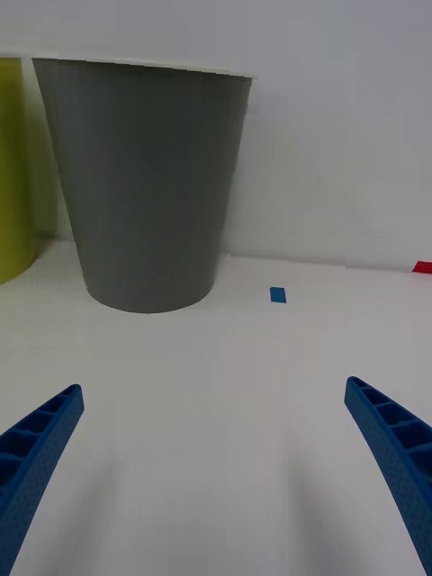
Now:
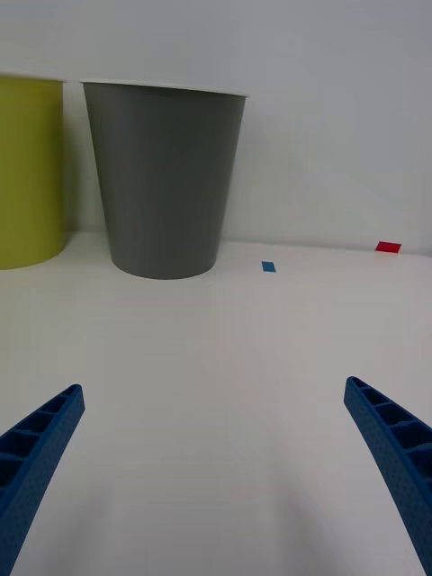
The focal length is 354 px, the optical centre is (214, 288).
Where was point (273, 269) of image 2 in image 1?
[283, 297]
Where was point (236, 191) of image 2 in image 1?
[243, 196]
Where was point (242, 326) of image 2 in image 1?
[233, 393]
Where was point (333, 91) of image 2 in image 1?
[371, 71]
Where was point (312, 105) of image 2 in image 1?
[342, 90]
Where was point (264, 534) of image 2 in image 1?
out of view
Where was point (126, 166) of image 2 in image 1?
[86, 173]
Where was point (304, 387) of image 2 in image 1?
[310, 515]
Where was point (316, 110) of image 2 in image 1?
[347, 96]
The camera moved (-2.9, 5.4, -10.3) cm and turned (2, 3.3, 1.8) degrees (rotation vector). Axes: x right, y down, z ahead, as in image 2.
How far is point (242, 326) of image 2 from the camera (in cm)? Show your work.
In image 1: (233, 393)
Lens distortion: small
Without the rotation = (233, 393) rotated by (-2, -3.3, -1.8) degrees = (216, 406)
Disparity in y = 406 - 326 = 80 px
Pixels from centre = 406 - 288 = 118 px
Depth = (focal length × move down - pixels from centre × move ahead) / disparity = (354 × 5.4 - 118 × (-10.3)) / 80 = (1911.6 - (-1215.4)) / 80 = 3127 / 80 = 39.1 cm
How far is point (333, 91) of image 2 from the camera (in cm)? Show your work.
In image 1: (371, 71)
Lens distortion: small
Without the rotation = (371, 71) rotated by (-2, -3.3, -1.8) degrees = (338, 88)
Disparity in x = 338 - 333 = 5 px, too small to triangulate
Estimated depth ≈ 52.3 cm
